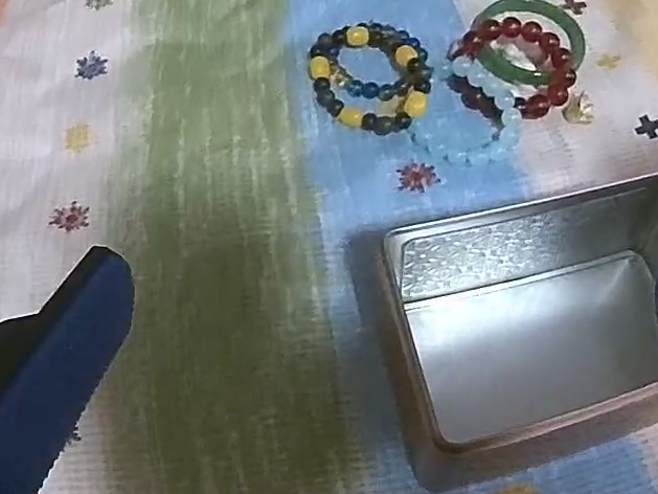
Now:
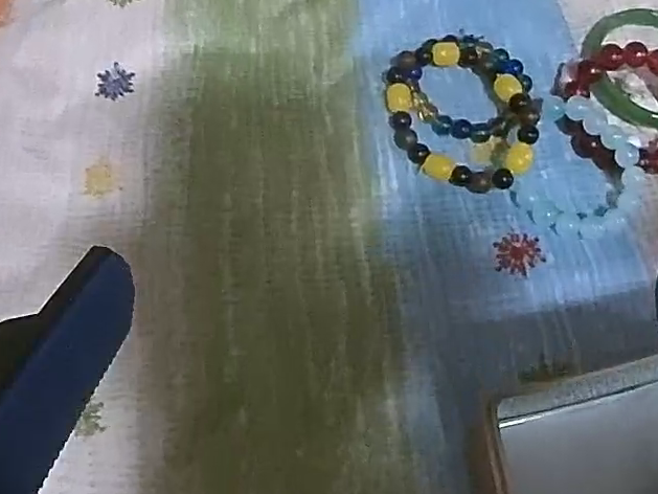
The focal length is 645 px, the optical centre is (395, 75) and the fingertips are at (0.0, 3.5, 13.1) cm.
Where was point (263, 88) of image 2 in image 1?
[211, 67]
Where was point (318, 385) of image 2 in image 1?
[253, 277]
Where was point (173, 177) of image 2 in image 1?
[138, 131]
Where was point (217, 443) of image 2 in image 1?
[168, 328]
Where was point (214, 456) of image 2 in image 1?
[166, 339]
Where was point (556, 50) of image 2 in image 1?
[448, 32]
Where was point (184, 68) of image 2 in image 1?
[147, 55]
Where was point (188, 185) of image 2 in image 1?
[150, 136]
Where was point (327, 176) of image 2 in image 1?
[261, 126]
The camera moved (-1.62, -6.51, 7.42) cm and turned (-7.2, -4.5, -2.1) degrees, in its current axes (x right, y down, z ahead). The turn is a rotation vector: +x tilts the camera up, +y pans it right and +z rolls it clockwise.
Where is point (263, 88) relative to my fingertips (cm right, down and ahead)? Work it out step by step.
Same point in image 1: (211, 67)
Lens distortion: small
With the camera's turn undone = (211, 67) rotated by (7.2, 4.5, 2.1) degrees = (265, -20)
Disparity in y = -20 − 88 = -108 px
Pixels from centre = -20 − 75 = -95 px
Depth = (focal length × move down − pixels from centre × move ahead) / disparity = (645 × (-6.51) − (-95) × 7.42) / (-108) = (-4198.95 − (-704.9)) / (-108) = -3494.05 / (-108) = 32.4 cm
Right of the camera ≈ -6.8 cm
Down from the camera ≈ 0.7 cm
Offset = (right, down, depth) − fingertips = (-6.8, 0.7, 32.4) − (0.0, 3.5, 13.1) = (-6.8, -2.8, 19.3) cm
Between the fingers? no
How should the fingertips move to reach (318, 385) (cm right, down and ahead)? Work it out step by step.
Same point in image 1: (253, 277)
Lens distortion: too large to triangulate
Depth by eye ≈ 23.2 cm
Right of the camera ≈ -3.0 cm
Down from the camera ≈ 12.2 cm
Offset = (right, down, depth) − fingertips = (-3.0, 12.2, 23.2) − (0.0, 3.5, 13.1) = (-3.0, 8.7, 10.1) cm
Between the fingers? no
